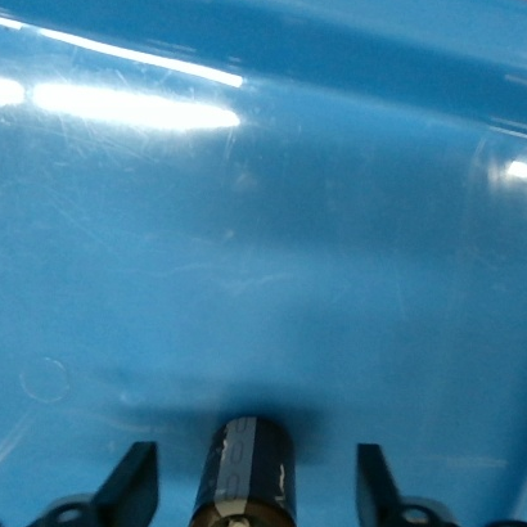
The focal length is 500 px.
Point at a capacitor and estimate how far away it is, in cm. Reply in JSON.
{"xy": [244, 499], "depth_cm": 13.3}
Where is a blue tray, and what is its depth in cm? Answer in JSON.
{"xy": [257, 175], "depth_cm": 14.7}
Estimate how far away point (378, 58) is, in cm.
12.3
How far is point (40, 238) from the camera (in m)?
0.153
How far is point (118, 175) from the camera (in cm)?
14.7
